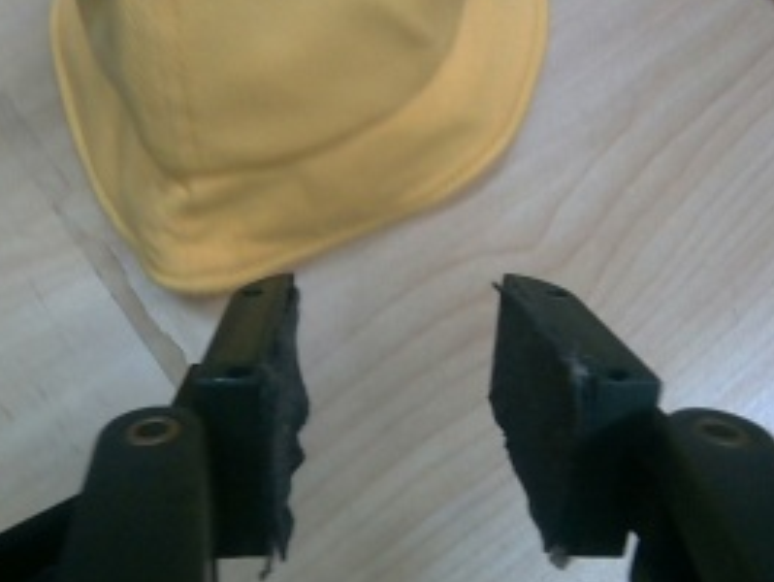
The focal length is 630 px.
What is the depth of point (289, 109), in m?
0.17
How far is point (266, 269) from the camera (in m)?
0.20
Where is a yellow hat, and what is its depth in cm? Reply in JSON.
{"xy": [295, 94], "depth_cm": 16.4}
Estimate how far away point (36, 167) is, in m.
0.23
